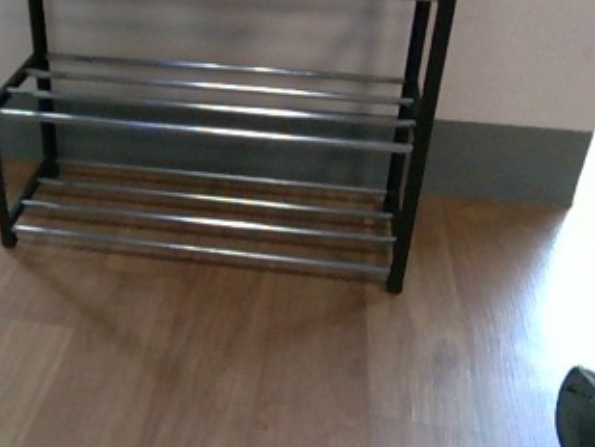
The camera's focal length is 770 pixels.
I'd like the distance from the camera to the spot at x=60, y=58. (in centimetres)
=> Depth: 106.8 centimetres.
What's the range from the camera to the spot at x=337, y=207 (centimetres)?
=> 111.0 centimetres.
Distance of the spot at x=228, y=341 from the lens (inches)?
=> The depth is 33.7 inches.
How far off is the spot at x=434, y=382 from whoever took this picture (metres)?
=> About 0.835 metres from the camera.
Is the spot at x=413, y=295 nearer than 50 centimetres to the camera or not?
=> no
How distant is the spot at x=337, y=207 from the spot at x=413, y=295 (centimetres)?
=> ~20.8 centimetres
